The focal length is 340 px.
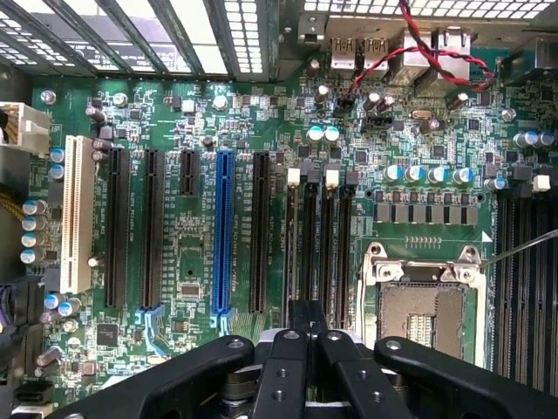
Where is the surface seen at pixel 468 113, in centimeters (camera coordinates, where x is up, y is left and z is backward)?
(6.0, -11.3, -20.2)

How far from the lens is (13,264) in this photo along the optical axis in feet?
0.63

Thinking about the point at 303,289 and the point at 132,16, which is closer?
the point at 132,16

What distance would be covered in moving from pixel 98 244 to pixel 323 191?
0.441 feet

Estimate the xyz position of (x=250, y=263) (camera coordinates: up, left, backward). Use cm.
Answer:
(-2.8, 1.6, -19.5)

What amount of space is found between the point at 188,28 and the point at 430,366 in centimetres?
15.7

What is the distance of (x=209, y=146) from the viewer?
0.20 m

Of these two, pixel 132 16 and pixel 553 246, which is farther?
pixel 553 246

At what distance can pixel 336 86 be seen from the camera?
0.656ft

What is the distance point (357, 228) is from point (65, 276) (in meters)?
0.16

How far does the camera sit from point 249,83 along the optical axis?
7.90 inches

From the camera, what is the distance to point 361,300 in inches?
7.27

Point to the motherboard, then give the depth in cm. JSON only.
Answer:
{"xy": [200, 113], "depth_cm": 20.0}

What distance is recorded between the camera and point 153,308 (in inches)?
7.50

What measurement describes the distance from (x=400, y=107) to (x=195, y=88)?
0.12m

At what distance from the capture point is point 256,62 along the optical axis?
0.572 ft

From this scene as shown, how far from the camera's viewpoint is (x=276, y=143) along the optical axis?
0.658 feet
